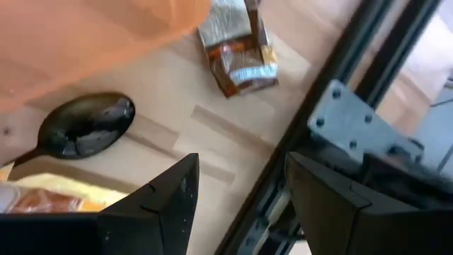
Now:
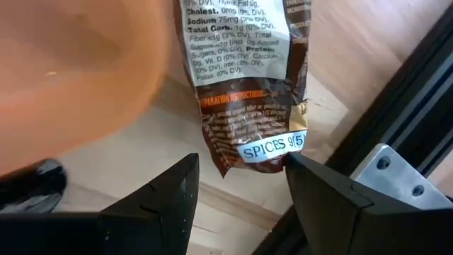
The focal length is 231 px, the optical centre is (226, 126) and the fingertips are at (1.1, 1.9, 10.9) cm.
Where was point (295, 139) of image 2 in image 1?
[269, 70]
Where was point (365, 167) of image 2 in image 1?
[324, 97]
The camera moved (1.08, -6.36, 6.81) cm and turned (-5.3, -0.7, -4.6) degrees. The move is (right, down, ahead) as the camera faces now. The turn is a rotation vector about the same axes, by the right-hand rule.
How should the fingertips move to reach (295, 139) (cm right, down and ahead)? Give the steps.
Match in image 1: (269, 70)
Lens distortion: small
Without the rotation = (269, 70) rotated by (5.3, 0.7, 4.6) degrees = (278, 51)
Disparity in y = 51 - 139 = -88 px
Pixels from centre = 51 - 126 = -75 px
Depth = (focal length * move down - pixels from centre * move ahead) / disparity = (231 * (-6.36) - (-75) * 6.81) / (-88) = (-1469.16 - (-510.75)) / (-88) = -958.41 / (-88) = 10.9 cm
Right of the camera = (x - centre x) * depth / focal length = (295 - 226) * 10.9 / 231 = 3.3 cm
Down from the camera = (y - centre y) * depth / focal length = (139 - 126) * 10.9 / 231 = 0.6 cm
From the fingertips = (right, down, depth) - fingertips = (3.3, 0.6, 10.9) - (1.1, 1.9, 10.9) = (2.2, -1.3, 0.0) cm
Would closing now pinch that exact spot? maybe
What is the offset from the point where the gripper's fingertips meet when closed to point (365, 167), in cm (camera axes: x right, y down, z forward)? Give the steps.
Match in image 1: (324, 97)
Lens distortion: small
Without the rotation = (324, 97) rotated by (5.3, 0.7, 4.6) degrees = (332, 83)
Disparity in y = 83 - 167 = -84 px
Pixels from centre = 83 - 126 = -43 px
Depth = (focal length * move down - pixels from centre * move ahead) / disparity = (231 * (-6.36) - (-43) * 6.81) / (-84) = (-1469.16 - (-292.83)) / (-84) = -1176.33 / (-84) = 14.0 cm
Right of the camera = (x - centre x) * depth / focal length = (365 - 226) * 14.0 / 231 = 8.4 cm
Down from the camera = (y - centre y) * depth / focal length = (167 - 126) * 14.0 / 231 = 2.5 cm
From the fingertips = (right, down, depth) - fingertips = (8.4, 2.5, 14.0) - (1.1, 1.9, 10.9) = (7.3, 0.6, 3.1) cm
Would closing now pinch that exact spot? no
